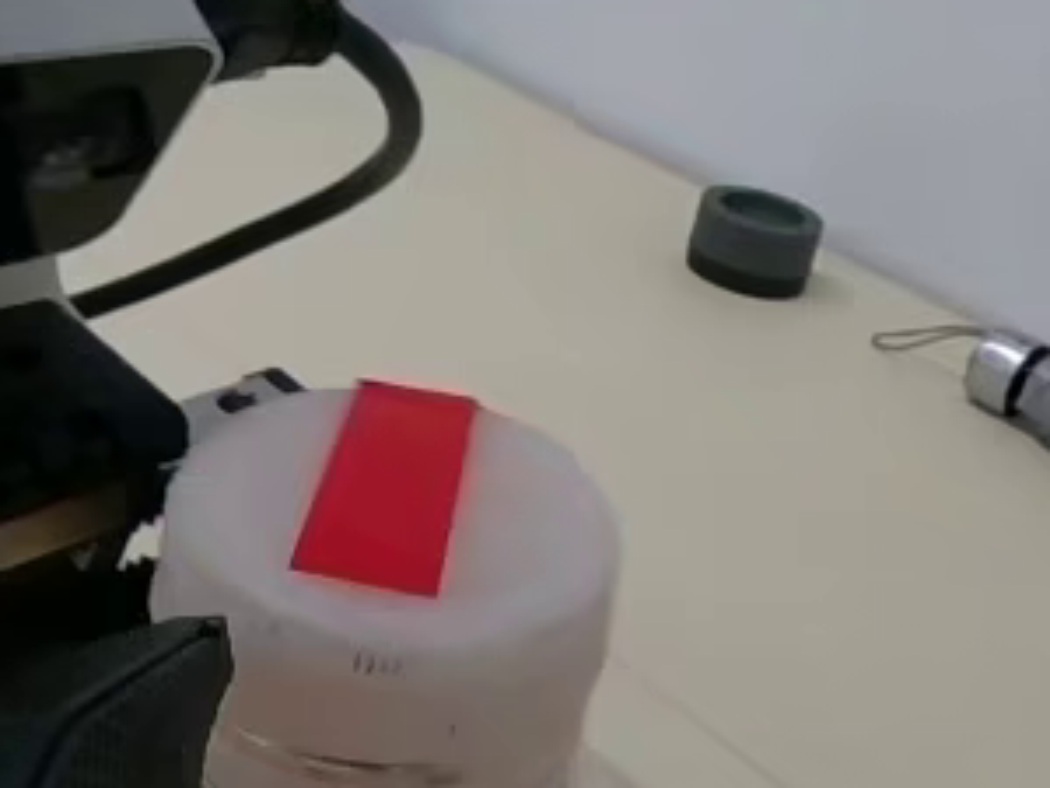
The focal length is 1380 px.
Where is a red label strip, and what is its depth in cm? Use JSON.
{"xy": [383, 509], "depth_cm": 12.4}
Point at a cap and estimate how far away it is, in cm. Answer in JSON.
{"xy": [390, 723], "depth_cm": 11.7}
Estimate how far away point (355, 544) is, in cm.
12.1
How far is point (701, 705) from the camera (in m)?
0.404
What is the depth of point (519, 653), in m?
0.117
